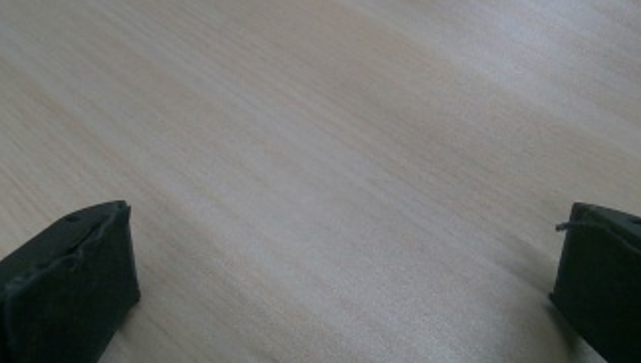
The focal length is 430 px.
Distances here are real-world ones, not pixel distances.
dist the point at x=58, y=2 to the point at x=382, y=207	0.122 metres
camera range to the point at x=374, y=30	0.135 metres
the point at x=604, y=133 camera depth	0.120 metres
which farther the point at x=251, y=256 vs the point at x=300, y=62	The point at x=300, y=62
